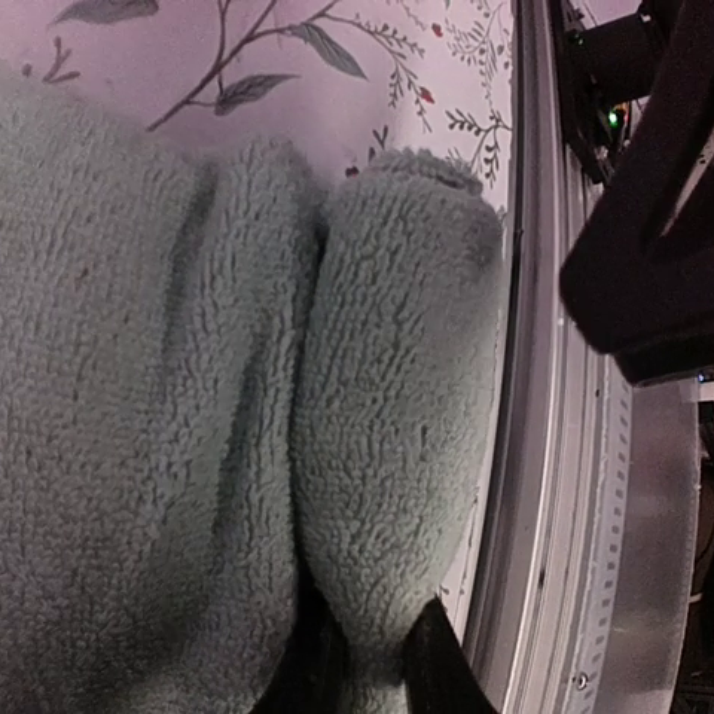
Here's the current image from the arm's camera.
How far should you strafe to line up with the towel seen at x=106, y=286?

Left 1.6 in

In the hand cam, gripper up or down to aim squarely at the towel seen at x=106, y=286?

Up

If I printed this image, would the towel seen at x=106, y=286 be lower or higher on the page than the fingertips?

Higher

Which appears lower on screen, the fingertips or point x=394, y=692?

Point x=394, y=692

